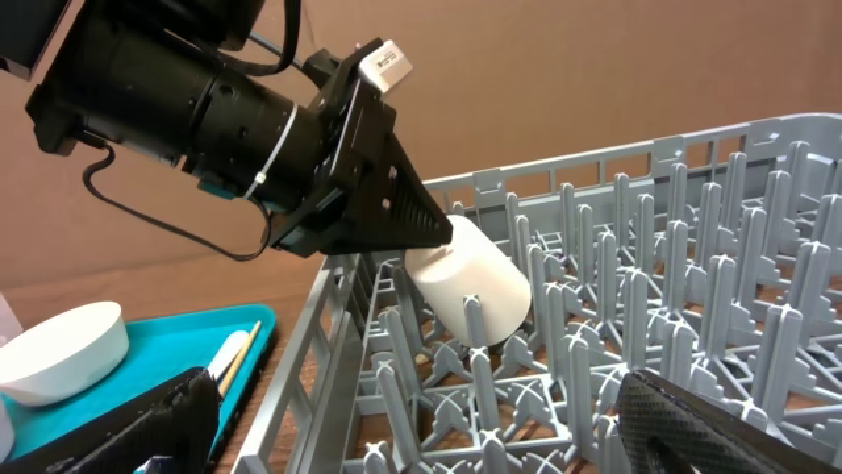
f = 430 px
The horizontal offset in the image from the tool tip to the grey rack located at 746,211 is 23.8cm to the right.
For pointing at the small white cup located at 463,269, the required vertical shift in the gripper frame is down.
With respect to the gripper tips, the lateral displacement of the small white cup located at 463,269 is 3.0cm to the right.
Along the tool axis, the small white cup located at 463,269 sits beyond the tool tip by 17.9cm.
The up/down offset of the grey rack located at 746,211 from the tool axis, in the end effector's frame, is 4.1cm down.
